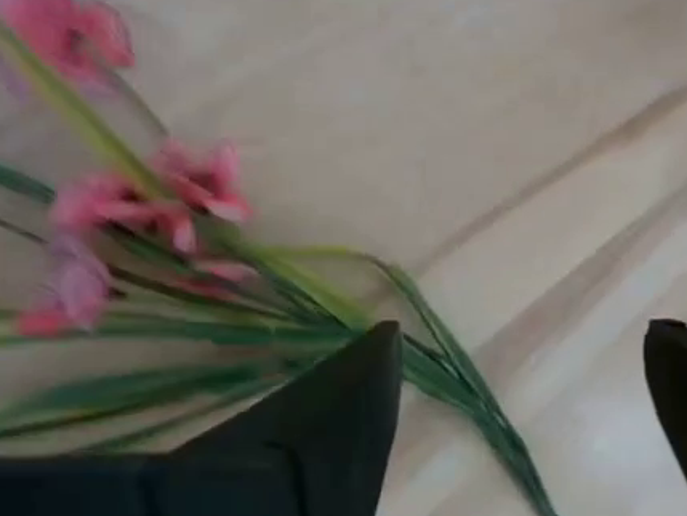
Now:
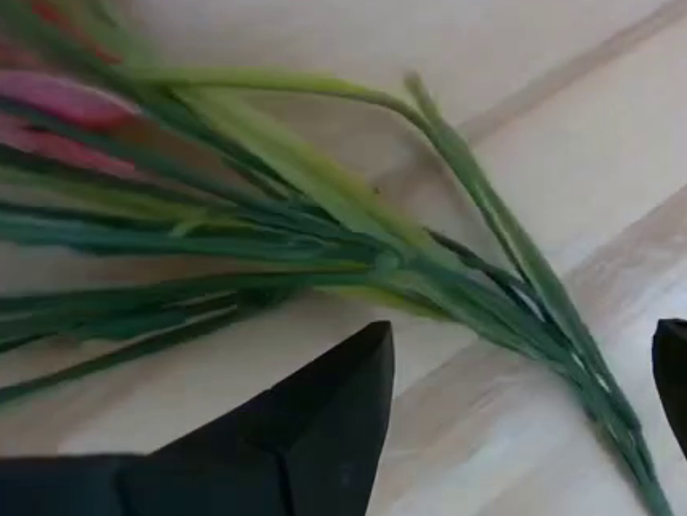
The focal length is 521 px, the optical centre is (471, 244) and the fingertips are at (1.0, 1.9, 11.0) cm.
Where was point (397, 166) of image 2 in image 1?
[369, 292]
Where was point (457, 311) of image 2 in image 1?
[406, 375]
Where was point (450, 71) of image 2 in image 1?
[402, 241]
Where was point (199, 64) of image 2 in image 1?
[276, 243]
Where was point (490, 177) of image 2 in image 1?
[424, 294]
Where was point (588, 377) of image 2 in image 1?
[490, 417]
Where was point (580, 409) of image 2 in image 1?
[488, 441]
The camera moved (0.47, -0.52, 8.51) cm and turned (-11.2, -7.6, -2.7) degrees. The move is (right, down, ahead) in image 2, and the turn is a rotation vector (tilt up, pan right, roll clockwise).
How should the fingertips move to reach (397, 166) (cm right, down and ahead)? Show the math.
Match in image 1: (369, 292)
Lens distortion: small
Corrected for the turn = (369, 292) rotated by (11.2, 7.6, 2.7) degrees = (440, 187)
Disparity in x = 440 - 397 = 43 px
Pixels from centre = 440 - 471 = -31 px
Depth = (focal length · move right - pixels from centre · move ahead) / disparity = (521 · 0.47 - (-31) · 8.51) / 43 = (244.87 - (-263.81)) / 43 = 508.68 / 43 = 11.8 cm
Right of the camera = (x - centre x) · depth / focal length = (397 - 471) · 11.8 / 521 = -1.7 cm
Down from the camera = (y - centre y) · depth / focal length = (166 - 244) · 11.8 / 521 = -1.8 cm
From the fingertips = (right, down, depth) - fingertips = (-1.7, -1.8, 11.8) - (1.0, 1.9, 11.0) = (-2.7, -3.7, 0.8) cm
Between the fingers? no
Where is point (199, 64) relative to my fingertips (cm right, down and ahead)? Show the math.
Match in image 1: (276, 243)
Lens distortion: small
Corrected for the turn = (276, 243) rotated by (11.2, 7.6, 2.7) degrees = (351, 134)
Disparity in x = 351 - 199 = 152 px
Pixels from centre = 351 - 471 = -120 px
Depth = (focal length · move right - pixels from centre · move ahead) / disparity = (521 · 0.47 - (-120) · 8.51) / 152 = (244.87 - (-1021.2)) / 152 = 1266.07 / 152 = 8.3 cm
Right of the camera = (x - centre x) · depth / focal length = (199 - 471) · 8.3 / 521 = -4.3 cm
Down from the camera = (y - centre y) · depth / focal length = (64 - 244) · 8.3 / 521 = -2.9 cm
From the fingertips = (right, down, depth) - fingertips = (-4.3, -2.9, 8.3) - (1.0, 1.9, 11.0) = (-5.3, -4.8, -2.7) cm
Between the fingers? no
